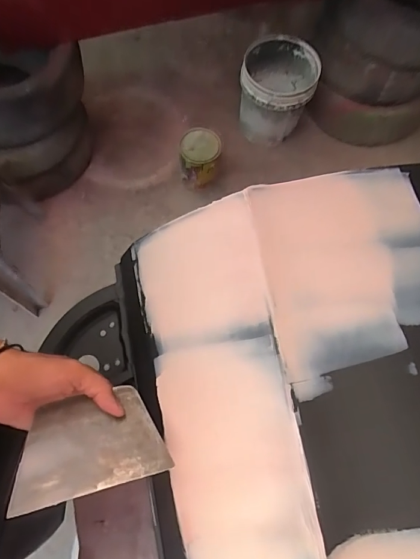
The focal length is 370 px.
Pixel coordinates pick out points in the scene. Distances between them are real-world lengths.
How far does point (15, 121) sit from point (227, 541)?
116.2 centimetres

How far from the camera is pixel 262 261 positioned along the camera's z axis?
1.442ft

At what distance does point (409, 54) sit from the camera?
1304 mm

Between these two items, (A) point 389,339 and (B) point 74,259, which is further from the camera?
(B) point 74,259

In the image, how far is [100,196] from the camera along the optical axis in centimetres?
170.9

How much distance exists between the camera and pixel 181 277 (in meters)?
0.45

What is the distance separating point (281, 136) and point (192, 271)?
53.09 inches

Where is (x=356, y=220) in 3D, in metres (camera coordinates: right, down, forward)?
(0.178, -0.072, 0.453)

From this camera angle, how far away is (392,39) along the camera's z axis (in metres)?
1.25

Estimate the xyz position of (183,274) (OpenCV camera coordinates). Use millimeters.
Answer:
(-32, -5, 452)

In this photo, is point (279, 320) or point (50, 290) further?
point (50, 290)

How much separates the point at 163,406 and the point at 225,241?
205 millimetres

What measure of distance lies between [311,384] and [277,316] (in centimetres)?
8.1

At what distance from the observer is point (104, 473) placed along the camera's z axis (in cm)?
34.7

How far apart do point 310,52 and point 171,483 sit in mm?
1580

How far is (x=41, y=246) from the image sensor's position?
4.893 ft

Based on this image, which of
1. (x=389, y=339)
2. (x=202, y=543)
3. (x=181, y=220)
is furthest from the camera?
(x=181, y=220)

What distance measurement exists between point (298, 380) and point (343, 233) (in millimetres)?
182

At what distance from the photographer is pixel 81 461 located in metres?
0.35

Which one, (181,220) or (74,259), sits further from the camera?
(74,259)

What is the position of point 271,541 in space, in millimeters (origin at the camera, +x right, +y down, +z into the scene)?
(58, 250, 354)

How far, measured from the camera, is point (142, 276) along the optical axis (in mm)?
464

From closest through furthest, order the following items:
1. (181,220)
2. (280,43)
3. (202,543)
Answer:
(202,543) → (181,220) → (280,43)
